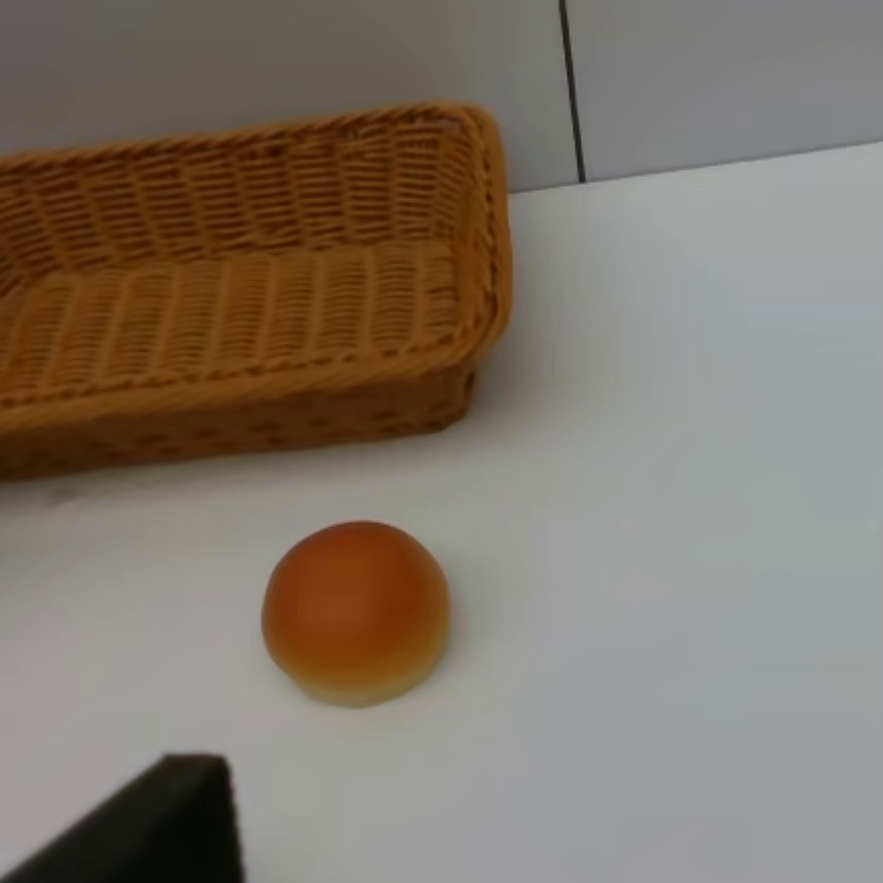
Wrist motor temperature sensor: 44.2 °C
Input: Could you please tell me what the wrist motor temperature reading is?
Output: The wrist motor temperature reading is 44.2 °C.
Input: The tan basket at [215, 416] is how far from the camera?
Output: In camera coordinates, the tan basket at [215, 416] has a depth of 50.7 centimeters.
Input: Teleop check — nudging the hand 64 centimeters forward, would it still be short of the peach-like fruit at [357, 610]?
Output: no
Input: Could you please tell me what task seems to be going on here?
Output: It looks like the gripper is about to pick up the round, bun-like item, perhaps to place it in the container nearby.
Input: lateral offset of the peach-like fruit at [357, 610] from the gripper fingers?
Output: Measured sideways from the fingers, the position of the peach-like fruit at [357, 610] is 9.4 centimeters to the left.
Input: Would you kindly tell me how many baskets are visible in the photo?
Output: There is one basket visible.
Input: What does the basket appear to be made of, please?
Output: It appears to be made of woven wicker or a similar rattan-like material.
